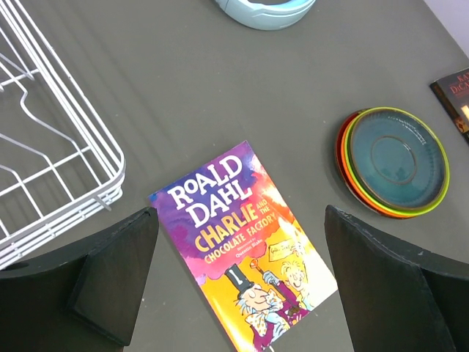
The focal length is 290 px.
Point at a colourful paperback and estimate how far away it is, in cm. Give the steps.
Pixel: (261, 275)
Opposite edges: (198, 169), (293, 326)
Size in the image = sqrt((293 - 198)^2 + (326 - 169)^2) = 184 px
Physical size ≈ 19.3 cm
Depth = focal length * physical size / size in the image = 290 * 19.3 / 184 = 30.4 cm
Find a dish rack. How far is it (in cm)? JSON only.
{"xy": [62, 161], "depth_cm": 31.1}
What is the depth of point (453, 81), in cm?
46.3
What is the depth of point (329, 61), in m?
0.440
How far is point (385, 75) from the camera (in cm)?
45.6
